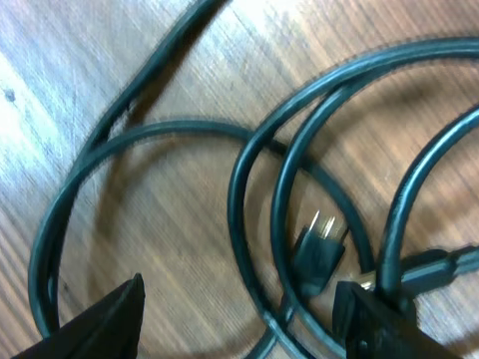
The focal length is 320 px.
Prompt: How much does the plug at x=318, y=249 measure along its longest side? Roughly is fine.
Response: 1 inch.

